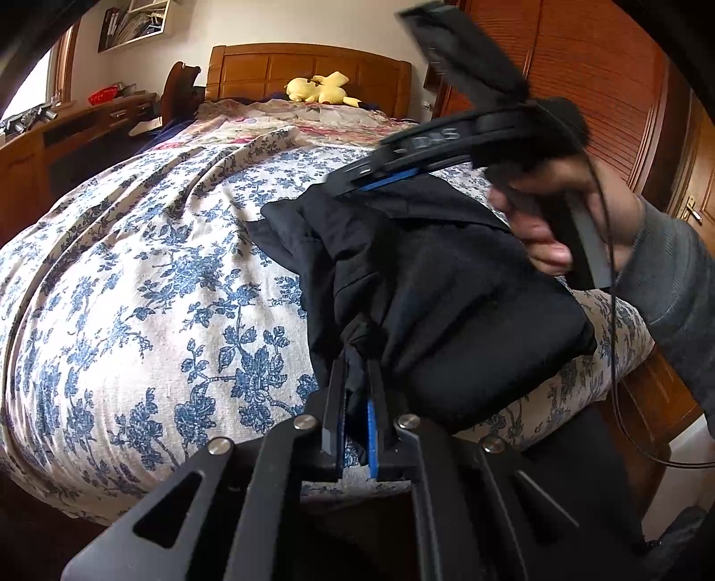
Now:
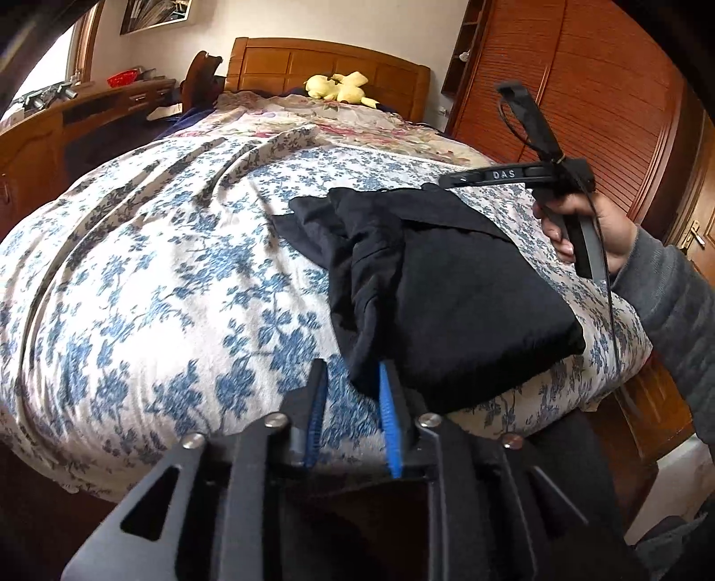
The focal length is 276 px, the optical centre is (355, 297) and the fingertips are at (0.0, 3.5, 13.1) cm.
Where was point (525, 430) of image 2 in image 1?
[534, 438]
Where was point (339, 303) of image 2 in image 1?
[317, 313]
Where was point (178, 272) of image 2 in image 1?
[141, 290]
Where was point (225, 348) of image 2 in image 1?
[182, 373]
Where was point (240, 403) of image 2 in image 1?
[201, 435]
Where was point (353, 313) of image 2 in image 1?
[335, 324]
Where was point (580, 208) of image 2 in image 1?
[571, 179]
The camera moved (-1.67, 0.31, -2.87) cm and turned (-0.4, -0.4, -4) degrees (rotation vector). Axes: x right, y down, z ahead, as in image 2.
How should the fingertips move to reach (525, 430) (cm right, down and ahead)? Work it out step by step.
Match in image 1: (534, 438)
Lens distortion: too large to triangulate
Depth by eye: about 20.3 cm
Right of the camera: about 16.3 cm
Down from the camera: about 12.7 cm
From the fingertips = (right, down, depth) - fingertips = (16.3, 12.7, 20.3) - (0.0, 3.5, 13.1) = (16.3, 9.2, 7.2) cm
Is that point where the fingertips would close? no
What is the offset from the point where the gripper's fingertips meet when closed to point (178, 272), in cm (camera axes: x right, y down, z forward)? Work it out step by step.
Match in image 1: (141, 290)
Lens distortion: too large to triangulate
Depth by eye: about 20.0 cm
Right of the camera: about -15.2 cm
Down from the camera: about -2.1 cm
From the fingertips = (right, down, depth) - fingertips = (-15.2, -2.1, 20.0) - (0.0, 3.5, 13.1) = (-15.2, -5.6, 6.9) cm
Is that point where the fingertips would close? no
